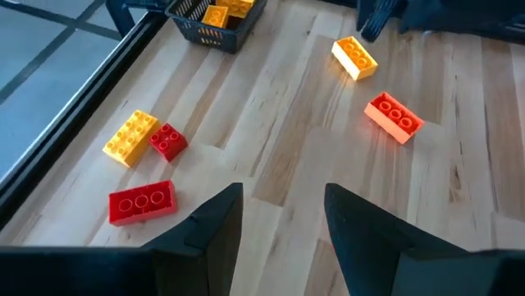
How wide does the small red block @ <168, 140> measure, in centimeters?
3.8 centimetres.

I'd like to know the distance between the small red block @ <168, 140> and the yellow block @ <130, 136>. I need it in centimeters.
4.5 centimetres.

